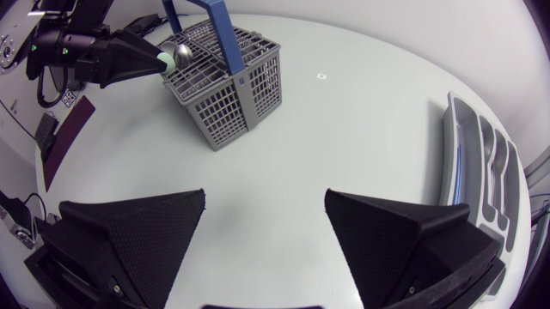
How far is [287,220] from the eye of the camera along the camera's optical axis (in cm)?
23.7

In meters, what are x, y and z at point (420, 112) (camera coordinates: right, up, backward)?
(0.307, 0.065, -0.299)

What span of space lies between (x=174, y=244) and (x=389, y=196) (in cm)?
27.1

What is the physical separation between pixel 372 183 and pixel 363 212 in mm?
213

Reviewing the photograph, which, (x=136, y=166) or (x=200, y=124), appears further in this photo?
(x=136, y=166)

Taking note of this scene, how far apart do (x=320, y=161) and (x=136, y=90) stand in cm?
49.4

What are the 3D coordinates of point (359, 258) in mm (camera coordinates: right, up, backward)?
(39, -49, -66)

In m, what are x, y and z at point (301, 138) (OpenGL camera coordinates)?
(0.052, 0.009, -0.298)

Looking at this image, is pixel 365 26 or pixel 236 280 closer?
pixel 236 280

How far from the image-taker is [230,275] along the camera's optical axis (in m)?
0.205

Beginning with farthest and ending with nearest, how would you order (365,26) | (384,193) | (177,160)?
1. (365,26)
2. (177,160)
3. (384,193)

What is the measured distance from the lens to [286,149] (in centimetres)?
29.0

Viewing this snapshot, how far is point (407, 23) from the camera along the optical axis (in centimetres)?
35.8

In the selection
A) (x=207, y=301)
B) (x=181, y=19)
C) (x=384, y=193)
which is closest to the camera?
(x=207, y=301)

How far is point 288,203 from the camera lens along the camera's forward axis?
0.815 feet

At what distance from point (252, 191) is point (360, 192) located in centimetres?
15.0

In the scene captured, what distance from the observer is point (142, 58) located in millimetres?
161

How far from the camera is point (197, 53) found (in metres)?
0.255

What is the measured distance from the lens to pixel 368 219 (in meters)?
0.064

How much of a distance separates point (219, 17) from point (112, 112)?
0.454 m

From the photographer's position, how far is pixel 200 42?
0.270 metres

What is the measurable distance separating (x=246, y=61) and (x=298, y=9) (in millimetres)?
453

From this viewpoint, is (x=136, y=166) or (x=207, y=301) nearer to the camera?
(x=207, y=301)
